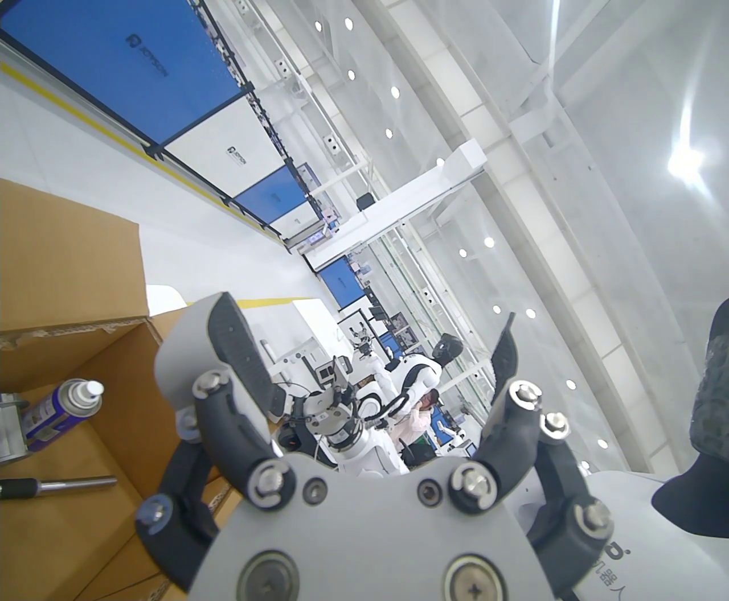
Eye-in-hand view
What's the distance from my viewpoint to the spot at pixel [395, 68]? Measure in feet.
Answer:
16.7 ft
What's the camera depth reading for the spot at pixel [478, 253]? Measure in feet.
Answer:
20.7 ft
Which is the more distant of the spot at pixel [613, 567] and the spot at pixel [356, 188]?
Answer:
the spot at pixel [356, 188]
